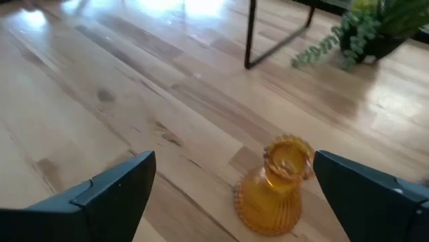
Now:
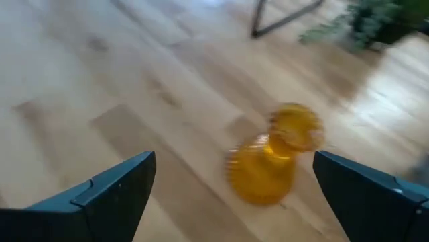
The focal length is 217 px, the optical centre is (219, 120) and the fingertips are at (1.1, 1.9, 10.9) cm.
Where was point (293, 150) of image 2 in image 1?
[291, 182]
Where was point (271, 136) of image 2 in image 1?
[266, 170]
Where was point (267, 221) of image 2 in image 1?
out of view
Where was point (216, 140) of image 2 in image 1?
[222, 175]
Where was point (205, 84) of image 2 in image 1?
[206, 120]
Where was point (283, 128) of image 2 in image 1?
[276, 162]
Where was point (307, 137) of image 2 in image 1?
[303, 167]
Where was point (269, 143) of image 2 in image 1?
[267, 177]
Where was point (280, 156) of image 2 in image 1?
[282, 186]
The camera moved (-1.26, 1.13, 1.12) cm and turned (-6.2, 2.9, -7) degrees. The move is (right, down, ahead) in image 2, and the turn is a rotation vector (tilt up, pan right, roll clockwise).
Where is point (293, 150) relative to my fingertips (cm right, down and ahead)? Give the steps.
Match in image 1: (291, 182)
Lens distortion: small
Without the rotation = (291, 182) rotated by (6.2, -2.9, 7) degrees = (271, 164)
Disparity in x = 271 - 293 = -22 px
Pixels from centre = 271 - 219 = 52 px
Depth = (focal length * move right - pixels from centre * move ahead) / disparity = (217 * (-1.26) - 52 * 1.12) / (-22) = (-273.42 - 58.24) / (-22) = -331.66 / (-22) = 15.1 cm
Right of the camera = (x - centre x) * depth / focal length = (293 - 219) * 15.1 / 217 = 5.1 cm
Down from the camera = (y - centre y) * depth / focal length = (150 - 120) * 15.1 / 217 = 2.1 cm
Offset = (right, down, depth) - fingertips = (5.1, 2.1, 15.1) - (1.1, 1.9, 10.9) = (4.0, 0.2, 4.2) cm
Between the fingers? no
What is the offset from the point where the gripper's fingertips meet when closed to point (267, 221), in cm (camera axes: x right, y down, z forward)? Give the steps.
Match in image 1: out of view, so can't triangulate
Depth: about 19.9 cm
Right of the camera = (x - centre x) * depth / focal length = (267 - 219) * 19.9 / 217 = 4.4 cm
Down from the camera = (y - centre y) * depth / focal length = (221 - 120) * 19.9 / 217 = 9.3 cm
Offset = (right, down, depth) - fingertips = (4.4, 9.3, 19.9) - (1.1, 1.9, 10.9) = (3.3, 7.4, 9.0) cm
Between the fingers? no
